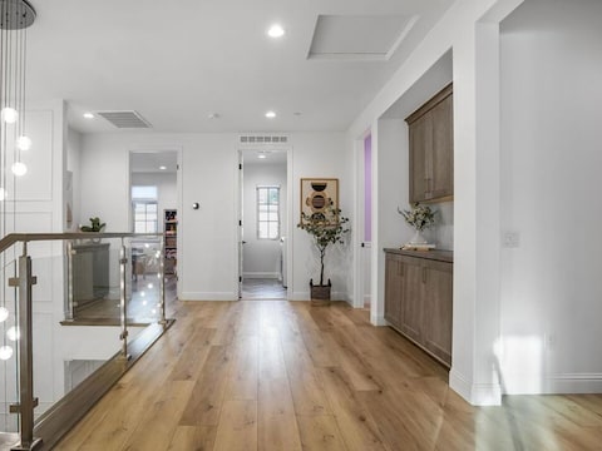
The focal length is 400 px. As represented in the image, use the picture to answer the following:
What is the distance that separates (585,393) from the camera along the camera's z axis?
2962 mm

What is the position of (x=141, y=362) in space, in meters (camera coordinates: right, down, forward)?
(-1.34, 1.15, 3.27)

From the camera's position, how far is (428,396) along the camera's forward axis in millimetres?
2845

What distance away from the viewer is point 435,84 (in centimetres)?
373

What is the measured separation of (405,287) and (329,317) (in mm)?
1334

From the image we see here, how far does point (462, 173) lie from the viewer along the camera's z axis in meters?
2.94

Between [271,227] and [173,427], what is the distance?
22.7 feet

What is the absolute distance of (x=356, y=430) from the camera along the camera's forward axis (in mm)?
2367

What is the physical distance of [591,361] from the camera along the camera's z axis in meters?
2.98

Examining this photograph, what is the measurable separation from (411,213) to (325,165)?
6.77ft

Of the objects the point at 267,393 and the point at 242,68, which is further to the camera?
the point at 242,68

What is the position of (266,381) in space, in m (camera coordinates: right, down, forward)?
(-0.26, 1.16, 2.97)

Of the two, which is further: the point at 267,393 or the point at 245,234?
the point at 245,234

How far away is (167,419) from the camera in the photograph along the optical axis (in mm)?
2386

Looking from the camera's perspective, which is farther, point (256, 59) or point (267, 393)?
point (256, 59)

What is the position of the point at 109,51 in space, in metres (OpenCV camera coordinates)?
(-1.69, -1.53, 3.42)

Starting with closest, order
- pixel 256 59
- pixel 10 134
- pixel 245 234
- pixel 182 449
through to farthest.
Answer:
pixel 182 449
pixel 256 59
pixel 10 134
pixel 245 234

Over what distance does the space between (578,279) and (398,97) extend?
85.5 inches

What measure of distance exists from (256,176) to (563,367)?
695 centimetres

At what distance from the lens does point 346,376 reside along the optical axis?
3121 millimetres

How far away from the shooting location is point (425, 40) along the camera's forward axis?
3423mm

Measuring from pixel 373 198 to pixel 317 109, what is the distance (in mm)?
1353

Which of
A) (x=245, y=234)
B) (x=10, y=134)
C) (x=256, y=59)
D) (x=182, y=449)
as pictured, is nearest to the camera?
(x=182, y=449)
